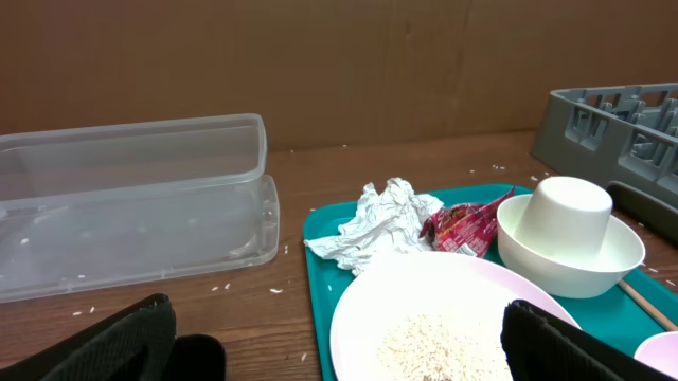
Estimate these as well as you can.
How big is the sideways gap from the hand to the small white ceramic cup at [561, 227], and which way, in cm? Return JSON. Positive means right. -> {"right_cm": 19.2}
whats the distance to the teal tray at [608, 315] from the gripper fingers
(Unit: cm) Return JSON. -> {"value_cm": 31.2}
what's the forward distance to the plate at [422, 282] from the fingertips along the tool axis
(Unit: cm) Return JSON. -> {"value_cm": 18.3}
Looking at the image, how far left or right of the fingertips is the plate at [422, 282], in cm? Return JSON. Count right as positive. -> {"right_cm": 7.8}
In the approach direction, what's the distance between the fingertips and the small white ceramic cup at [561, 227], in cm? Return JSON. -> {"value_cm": 18.1}
